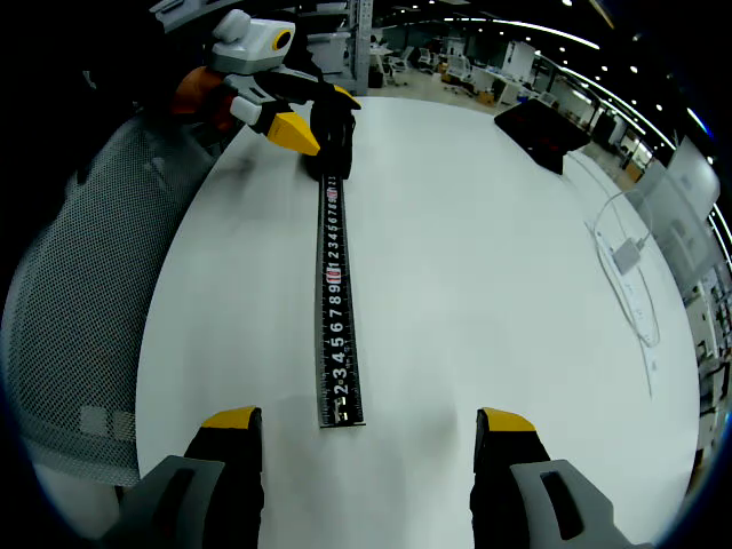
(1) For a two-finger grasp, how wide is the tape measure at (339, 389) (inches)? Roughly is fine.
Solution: 1 in
